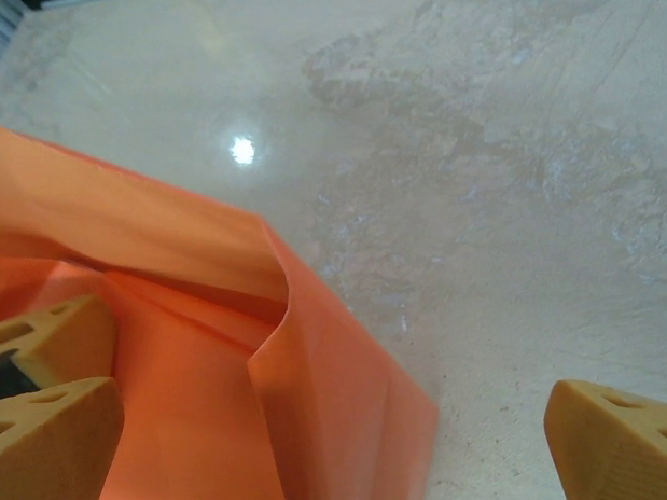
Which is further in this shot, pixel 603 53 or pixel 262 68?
pixel 262 68

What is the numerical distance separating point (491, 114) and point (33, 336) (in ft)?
0.97

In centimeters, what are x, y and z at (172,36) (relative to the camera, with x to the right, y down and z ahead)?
(-17.4, -23.2, 45.3)

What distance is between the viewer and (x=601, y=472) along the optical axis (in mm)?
78

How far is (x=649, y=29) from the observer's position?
289 millimetres

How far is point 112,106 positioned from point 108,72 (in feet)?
0.18

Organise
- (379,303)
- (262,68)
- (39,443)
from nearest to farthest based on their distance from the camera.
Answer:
1. (39,443)
2. (379,303)
3. (262,68)

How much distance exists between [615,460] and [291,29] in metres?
0.42

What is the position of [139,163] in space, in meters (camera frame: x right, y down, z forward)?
(-0.182, -0.081, 0.394)

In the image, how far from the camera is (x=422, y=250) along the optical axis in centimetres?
28.1

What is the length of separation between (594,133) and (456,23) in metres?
0.14

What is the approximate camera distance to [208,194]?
354 mm

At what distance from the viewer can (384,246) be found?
11.43 inches

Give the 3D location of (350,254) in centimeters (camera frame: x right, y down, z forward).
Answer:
(1.2, 0.3, 29.5)

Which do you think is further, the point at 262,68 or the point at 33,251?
the point at 262,68

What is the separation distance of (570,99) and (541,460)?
0.752ft

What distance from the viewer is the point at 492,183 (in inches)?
11.14

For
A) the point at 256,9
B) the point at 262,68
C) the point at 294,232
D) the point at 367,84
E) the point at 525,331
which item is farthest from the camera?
the point at 256,9

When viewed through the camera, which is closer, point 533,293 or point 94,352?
point 94,352

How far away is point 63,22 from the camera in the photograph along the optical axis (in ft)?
1.76

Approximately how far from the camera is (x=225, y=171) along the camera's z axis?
358mm

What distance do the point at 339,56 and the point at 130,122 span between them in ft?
0.72

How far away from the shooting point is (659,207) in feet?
0.81
